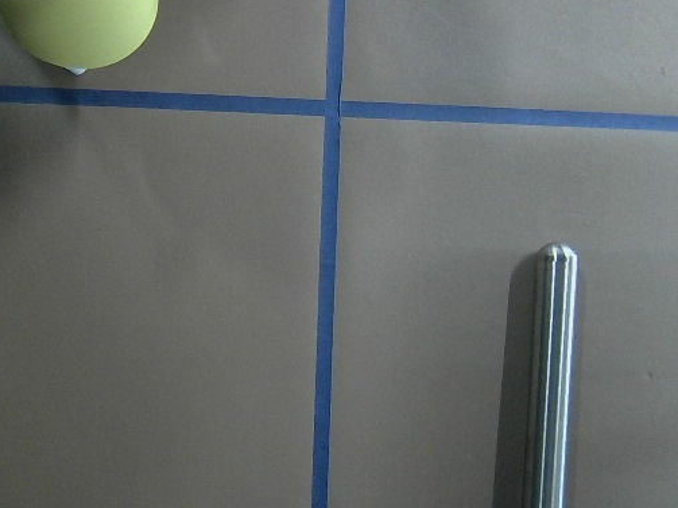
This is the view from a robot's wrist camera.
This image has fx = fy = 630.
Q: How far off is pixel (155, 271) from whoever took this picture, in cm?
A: 37.3 centimeters or so.
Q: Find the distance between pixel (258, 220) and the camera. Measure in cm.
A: 37.8 centimeters, roughly.
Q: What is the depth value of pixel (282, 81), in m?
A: 0.378 meters.
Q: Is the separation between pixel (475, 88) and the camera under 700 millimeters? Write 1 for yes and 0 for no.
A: 1
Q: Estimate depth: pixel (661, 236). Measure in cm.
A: It's about 40.1 centimeters away.
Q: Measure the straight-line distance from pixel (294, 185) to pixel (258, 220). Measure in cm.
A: It comes to 3.1 centimeters.
